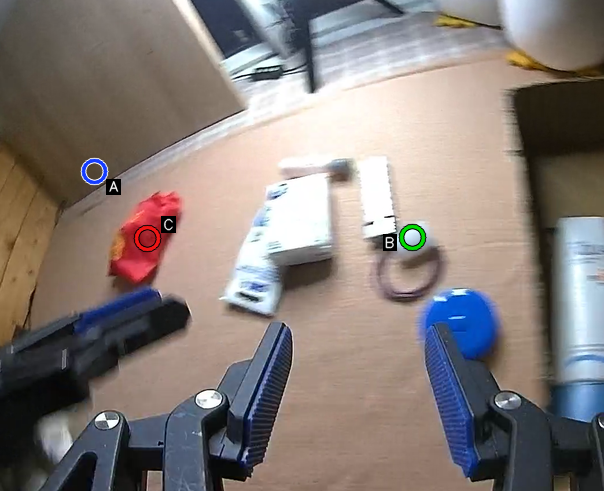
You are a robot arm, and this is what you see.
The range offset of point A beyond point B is 36.9 cm.
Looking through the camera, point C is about 40.7 cm away.
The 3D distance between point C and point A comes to 33.9 cm.
